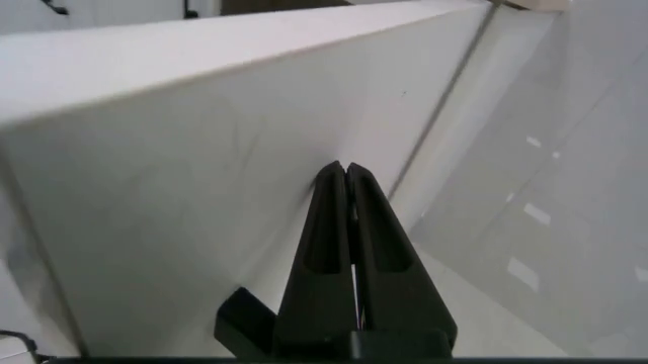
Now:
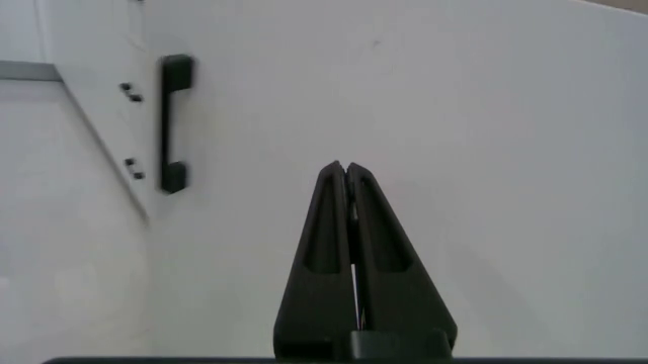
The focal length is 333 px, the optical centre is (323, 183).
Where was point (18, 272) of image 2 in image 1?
out of view
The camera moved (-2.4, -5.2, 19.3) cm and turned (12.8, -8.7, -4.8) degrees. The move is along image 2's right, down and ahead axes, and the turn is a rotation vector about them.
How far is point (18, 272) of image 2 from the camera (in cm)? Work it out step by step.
Same point in image 1: out of view, so can't triangulate
Depth: about 80.0 cm
